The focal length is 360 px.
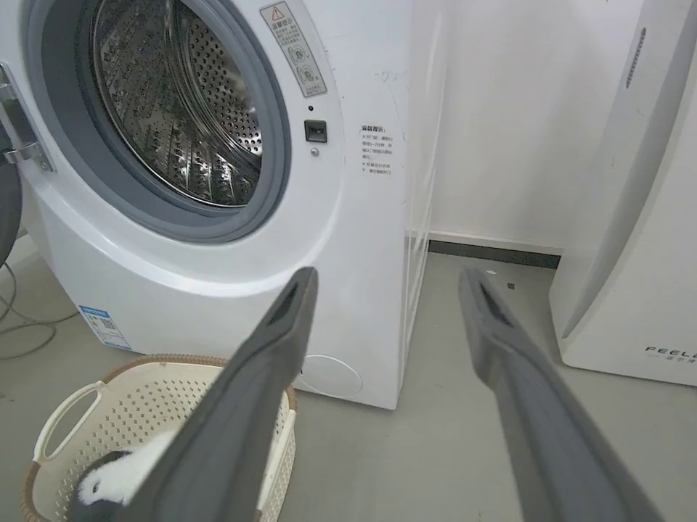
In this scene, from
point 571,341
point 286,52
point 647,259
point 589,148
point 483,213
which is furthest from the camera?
point 483,213

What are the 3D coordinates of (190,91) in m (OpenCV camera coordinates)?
(-0.349, -0.377, 0.819)

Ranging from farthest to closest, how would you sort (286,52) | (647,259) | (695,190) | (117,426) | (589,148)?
(589,148), (117,426), (647,259), (695,190), (286,52)

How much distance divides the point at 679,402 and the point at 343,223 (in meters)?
0.705

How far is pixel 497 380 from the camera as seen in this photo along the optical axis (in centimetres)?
8.2

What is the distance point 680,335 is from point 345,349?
0.546 meters

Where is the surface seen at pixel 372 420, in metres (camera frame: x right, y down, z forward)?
(0.043, 0.276, 0.618)

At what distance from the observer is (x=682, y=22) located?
343 mm

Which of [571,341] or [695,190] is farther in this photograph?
[571,341]

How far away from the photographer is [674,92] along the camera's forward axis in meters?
0.381

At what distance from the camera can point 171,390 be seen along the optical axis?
59.9cm

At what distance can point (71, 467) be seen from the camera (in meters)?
0.484

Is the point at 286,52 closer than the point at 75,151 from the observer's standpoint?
Yes

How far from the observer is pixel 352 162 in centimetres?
35.4

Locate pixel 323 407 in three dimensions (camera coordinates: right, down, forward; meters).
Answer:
(-0.043, 0.261, 0.643)

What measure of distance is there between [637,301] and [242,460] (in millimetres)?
654

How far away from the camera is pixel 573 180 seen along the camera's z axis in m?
0.761

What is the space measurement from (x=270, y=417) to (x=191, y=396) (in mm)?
603

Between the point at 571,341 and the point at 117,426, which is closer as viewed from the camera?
the point at 117,426

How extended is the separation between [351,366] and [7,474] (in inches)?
22.86

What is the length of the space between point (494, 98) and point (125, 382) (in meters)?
0.844

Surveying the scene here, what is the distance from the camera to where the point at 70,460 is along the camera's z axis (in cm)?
48.5

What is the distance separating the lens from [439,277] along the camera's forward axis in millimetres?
932
